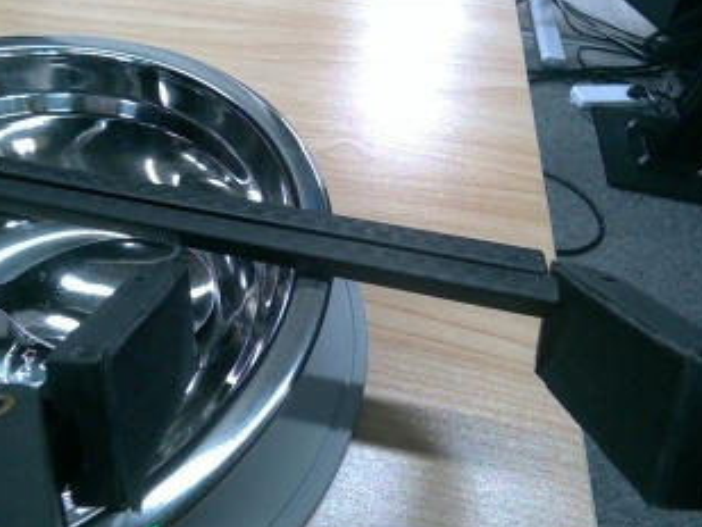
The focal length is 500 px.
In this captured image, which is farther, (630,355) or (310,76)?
(310,76)

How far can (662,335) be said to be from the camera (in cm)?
6.6

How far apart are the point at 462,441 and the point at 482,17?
235mm

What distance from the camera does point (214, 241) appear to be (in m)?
0.083

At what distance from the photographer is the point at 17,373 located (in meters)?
0.118

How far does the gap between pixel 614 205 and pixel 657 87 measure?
1.760ft

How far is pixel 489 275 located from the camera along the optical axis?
8.2 cm

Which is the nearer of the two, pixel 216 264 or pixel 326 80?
pixel 216 264

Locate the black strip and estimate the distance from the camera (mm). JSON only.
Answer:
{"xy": [219, 223], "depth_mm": 84}

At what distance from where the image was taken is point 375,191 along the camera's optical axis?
181mm

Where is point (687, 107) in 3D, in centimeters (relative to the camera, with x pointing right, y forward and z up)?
(74.8, 113.6, 34.8)

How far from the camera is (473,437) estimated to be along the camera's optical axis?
131 mm

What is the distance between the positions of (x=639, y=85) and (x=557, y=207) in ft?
1.836

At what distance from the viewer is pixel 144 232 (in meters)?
0.085

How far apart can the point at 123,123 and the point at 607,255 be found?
109.1 cm

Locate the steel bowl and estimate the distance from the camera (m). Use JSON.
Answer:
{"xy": [298, 162], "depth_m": 0.112}

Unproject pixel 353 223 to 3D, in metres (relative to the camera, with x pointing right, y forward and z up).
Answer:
(0.000, 0.088, 0.007)

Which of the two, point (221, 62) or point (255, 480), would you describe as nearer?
point (255, 480)

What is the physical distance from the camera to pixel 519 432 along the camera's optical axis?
0.439ft
